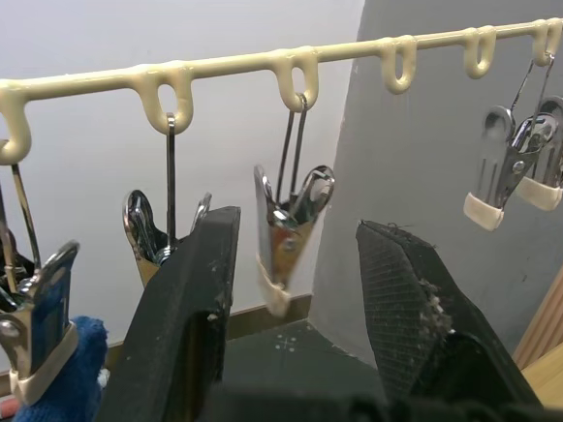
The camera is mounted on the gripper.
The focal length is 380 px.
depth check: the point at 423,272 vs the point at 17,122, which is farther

The point at 17,122

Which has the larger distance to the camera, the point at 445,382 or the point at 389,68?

The point at 389,68

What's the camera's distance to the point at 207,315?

6.4 cm

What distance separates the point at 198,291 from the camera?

6.7 cm

